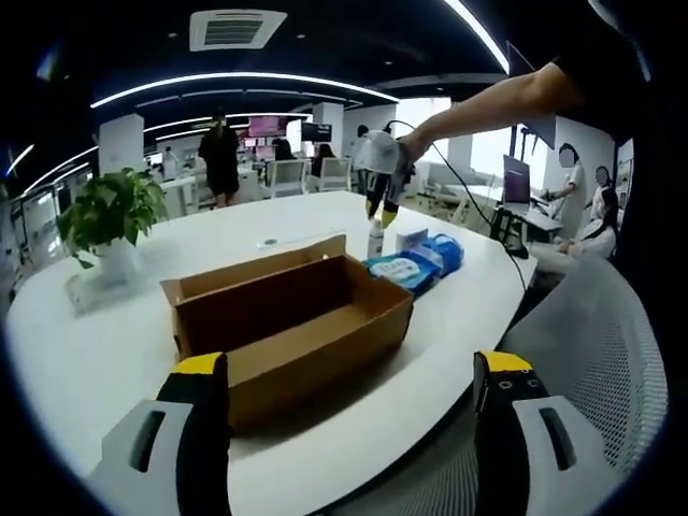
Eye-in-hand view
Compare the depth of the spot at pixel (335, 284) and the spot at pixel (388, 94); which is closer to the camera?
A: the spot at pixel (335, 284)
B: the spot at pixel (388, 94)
A: the spot at pixel (335, 284)
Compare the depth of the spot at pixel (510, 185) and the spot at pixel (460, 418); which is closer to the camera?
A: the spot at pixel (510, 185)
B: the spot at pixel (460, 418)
B: the spot at pixel (460, 418)
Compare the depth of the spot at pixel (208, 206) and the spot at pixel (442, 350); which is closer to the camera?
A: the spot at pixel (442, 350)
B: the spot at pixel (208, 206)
A: the spot at pixel (442, 350)
